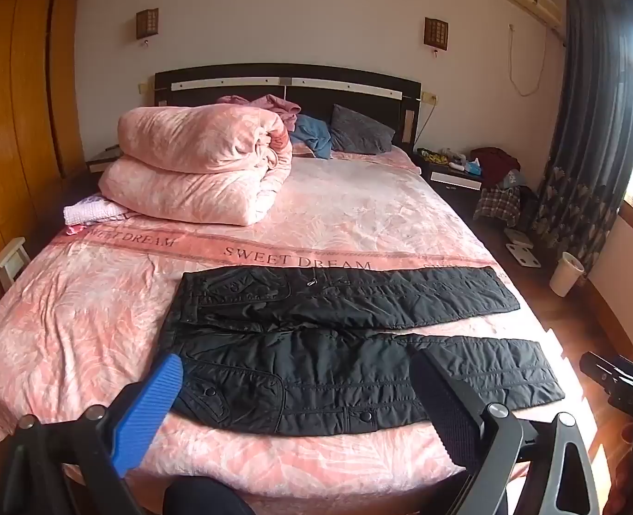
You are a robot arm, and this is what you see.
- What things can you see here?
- There is a bed, a folded quilt, pillows, trousers, a nightstand, curtains, wall lamps, a bin and gripper jaws.
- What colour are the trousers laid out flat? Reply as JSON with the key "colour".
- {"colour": "black"}
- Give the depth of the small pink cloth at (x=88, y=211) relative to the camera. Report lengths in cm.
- 79.2 centimeters
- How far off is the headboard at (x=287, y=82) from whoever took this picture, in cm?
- 169.3 centimeters
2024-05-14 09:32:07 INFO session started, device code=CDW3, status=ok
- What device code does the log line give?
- The code is CDW3.
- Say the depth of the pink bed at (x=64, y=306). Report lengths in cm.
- 51.0 centimeters
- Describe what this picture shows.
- A gripper's jaws reach toward a pair of dark padded trousers laid flat on a bed with pink bedding in a bedroom.
